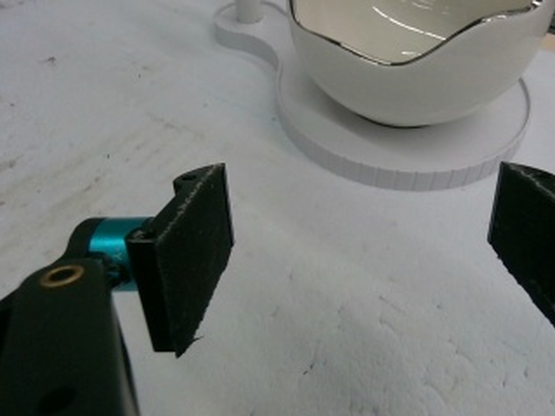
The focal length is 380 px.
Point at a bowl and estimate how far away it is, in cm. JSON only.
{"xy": [380, 71], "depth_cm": 16.9}
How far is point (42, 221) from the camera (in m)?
0.195
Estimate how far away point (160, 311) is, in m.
0.075
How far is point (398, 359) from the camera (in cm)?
15.6
